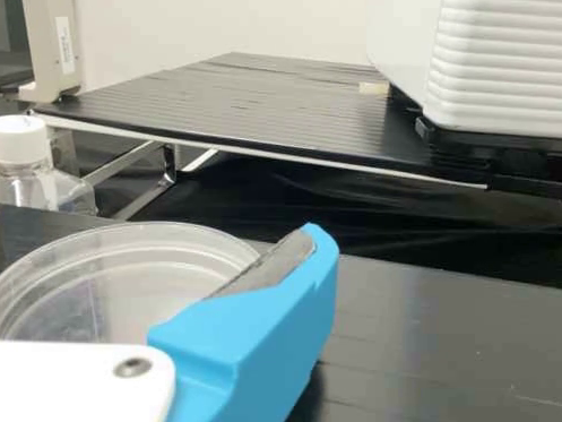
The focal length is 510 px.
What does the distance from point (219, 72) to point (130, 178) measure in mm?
202

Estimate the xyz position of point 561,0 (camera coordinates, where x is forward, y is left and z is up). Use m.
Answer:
(0.272, -0.153, 0.115)

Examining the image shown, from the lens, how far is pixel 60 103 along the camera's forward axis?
0.470m

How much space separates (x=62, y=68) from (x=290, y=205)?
0.348 m

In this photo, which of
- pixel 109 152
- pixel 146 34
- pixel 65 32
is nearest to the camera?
pixel 65 32

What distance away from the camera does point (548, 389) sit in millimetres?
172

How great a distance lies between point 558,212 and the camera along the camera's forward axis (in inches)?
28.90

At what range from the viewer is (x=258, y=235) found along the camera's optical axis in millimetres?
625

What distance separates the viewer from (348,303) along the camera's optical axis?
21.0 cm

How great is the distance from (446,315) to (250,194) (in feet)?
1.809

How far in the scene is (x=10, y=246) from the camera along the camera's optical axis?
236mm

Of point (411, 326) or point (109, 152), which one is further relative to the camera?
point (109, 152)

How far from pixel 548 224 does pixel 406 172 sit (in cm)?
40.4

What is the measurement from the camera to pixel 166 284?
19.7cm

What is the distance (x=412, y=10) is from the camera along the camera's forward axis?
0.400 metres

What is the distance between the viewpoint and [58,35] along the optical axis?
1.467 ft

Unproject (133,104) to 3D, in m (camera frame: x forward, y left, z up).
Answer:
(0.492, 0.142, 0.103)

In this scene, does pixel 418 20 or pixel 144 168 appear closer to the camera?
pixel 418 20

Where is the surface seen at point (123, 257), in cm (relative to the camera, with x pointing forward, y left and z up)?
(19.2, 5.8, -1.7)

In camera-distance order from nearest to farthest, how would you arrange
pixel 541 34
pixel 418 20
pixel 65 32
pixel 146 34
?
pixel 541 34 < pixel 418 20 < pixel 65 32 < pixel 146 34

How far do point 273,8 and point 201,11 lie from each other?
15.7 centimetres

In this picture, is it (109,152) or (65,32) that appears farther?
(109,152)

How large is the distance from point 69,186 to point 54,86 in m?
0.115
